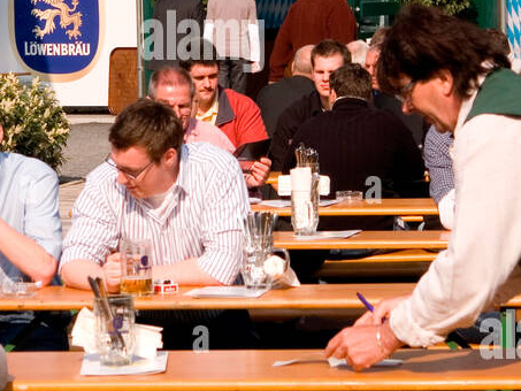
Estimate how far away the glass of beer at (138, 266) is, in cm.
558.6
